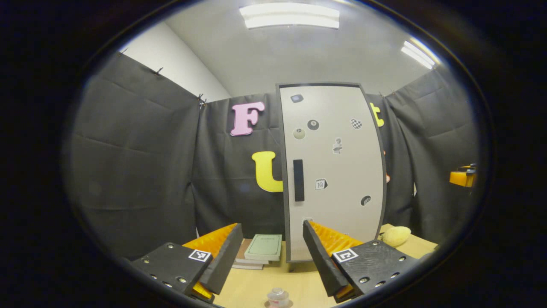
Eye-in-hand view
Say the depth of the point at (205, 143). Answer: Approximately 106.7 centimeters.
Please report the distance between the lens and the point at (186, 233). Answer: It's about 74.5 centimeters away.
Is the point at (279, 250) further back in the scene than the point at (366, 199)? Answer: Yes.
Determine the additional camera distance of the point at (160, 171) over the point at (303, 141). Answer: That's about 21.2 centimeters.
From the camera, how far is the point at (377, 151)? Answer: The camera is 41.6 centimeters from the point at (377, 151).
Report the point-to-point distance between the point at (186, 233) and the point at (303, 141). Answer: 111.3 centimeters
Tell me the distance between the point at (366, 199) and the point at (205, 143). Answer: Roughly 118.2 centimeters.
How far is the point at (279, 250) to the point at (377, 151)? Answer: About 71.8 centimeters, straight-line.
